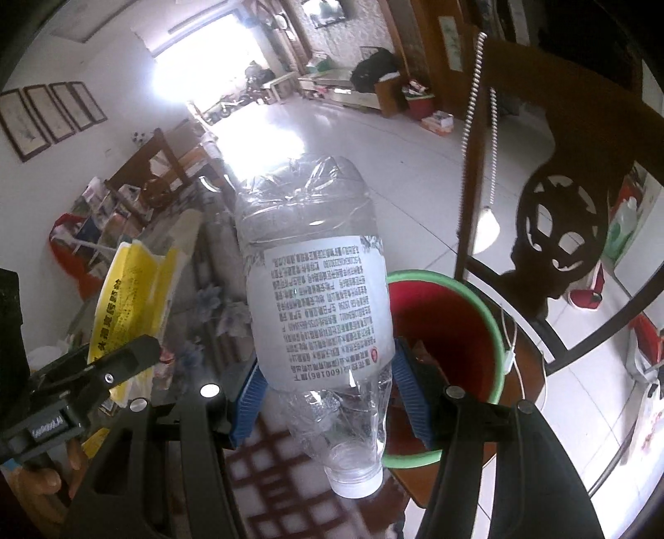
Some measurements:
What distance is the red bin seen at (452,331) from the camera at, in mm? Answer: About 364 mm.
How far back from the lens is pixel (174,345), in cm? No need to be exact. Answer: About 32 cm.
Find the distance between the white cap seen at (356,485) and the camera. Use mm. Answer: About 107 mm.
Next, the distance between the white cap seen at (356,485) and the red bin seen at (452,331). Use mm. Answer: About 311 mm.
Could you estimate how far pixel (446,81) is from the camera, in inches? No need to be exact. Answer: About 55 in.
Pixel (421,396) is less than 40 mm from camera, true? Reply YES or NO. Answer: NO.
